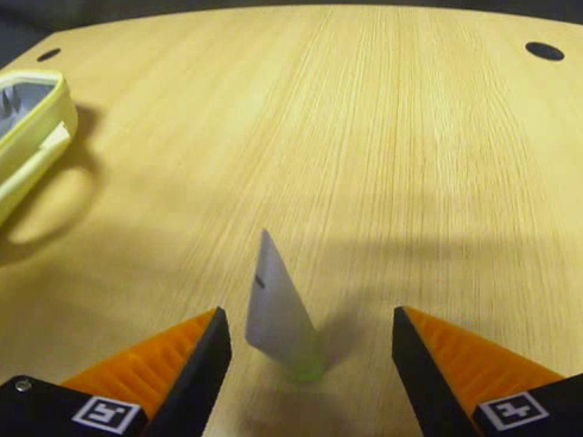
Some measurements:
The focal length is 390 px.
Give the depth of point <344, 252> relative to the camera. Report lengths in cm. ~24.5 cm.
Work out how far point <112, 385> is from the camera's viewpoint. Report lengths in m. ~0.096 m.
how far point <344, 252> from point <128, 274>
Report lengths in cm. ~15.0 cm.
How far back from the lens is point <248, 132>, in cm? ~33.8 cm.
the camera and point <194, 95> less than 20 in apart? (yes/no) Yes.
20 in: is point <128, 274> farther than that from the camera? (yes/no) No.
